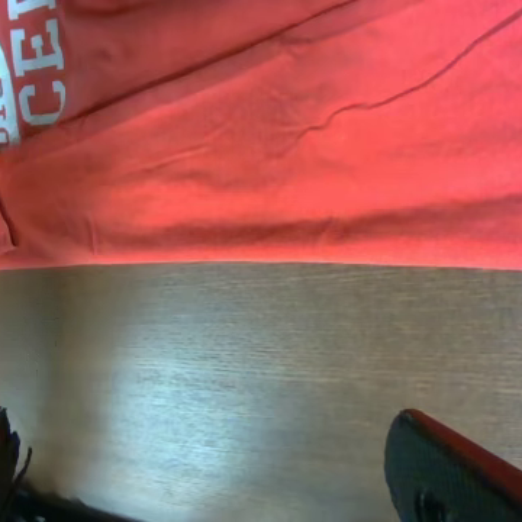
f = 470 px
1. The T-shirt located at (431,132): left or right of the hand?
right
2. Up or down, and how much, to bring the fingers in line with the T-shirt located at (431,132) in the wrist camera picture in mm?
up by 35
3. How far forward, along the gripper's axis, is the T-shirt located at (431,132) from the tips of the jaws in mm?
144
